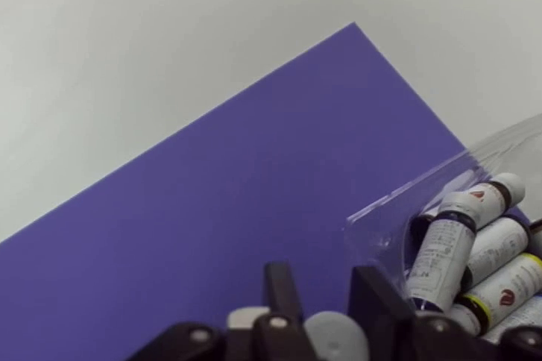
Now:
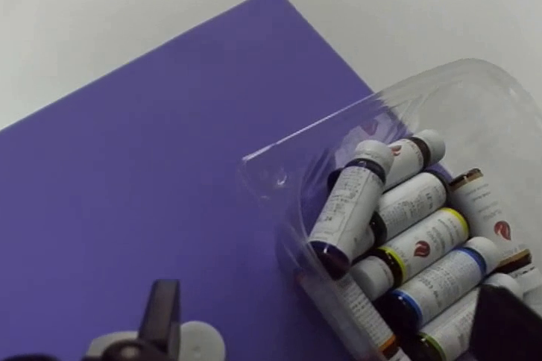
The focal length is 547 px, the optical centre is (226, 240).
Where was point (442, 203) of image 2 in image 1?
[523, 248]
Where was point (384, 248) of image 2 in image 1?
[469, 295]
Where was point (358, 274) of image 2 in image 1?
hidden
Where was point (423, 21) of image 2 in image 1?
[492, 55]
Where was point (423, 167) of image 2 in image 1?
[503, 212]
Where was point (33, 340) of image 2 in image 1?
out of view
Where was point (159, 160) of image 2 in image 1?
[248, 207]
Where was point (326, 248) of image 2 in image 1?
[423, 304]
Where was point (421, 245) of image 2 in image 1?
[506, 293]
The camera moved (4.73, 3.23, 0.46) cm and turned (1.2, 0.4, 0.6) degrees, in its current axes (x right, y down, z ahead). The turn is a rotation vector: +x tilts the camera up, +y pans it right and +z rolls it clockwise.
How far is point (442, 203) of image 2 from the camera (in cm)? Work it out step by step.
In image 1: (523, 248)
Lens distortion: small
Without the rotation = (523, 248) rotated by (-1.2, -0.4, -0.6) degrees = (518, 256)
Parallax in x = 518 - 442 = 76 px
Pixels from centre = 518 - 226 = 292 px
Depth = (focal length * move right - pixels from centre * move ahead) / parallax = (547 * 4.73 - 292 * 0.46) / 76 = (2587.31 - 134.32) / 76 = 2452.99 / 76 = 32.3 cm
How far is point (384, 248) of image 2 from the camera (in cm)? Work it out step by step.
In image 1: (469, 295)
Lens distortion: small
Without the rotation = (469, 295) rotated by (-1.2, -0.4, -0.6) degrees = (466, 304)
Parallax in x = 466 - 384 = 82 px
Pixels from centre = 466 - 226 = 240 px
Depth = (focal length * move right - pixels from centre * move ahead) / parallax = (547 * 4.73 - 240 * 0.46) / 82 = (2587.31 - 110.4) / 82 = 2476.91 / 82 = 30.2 cm
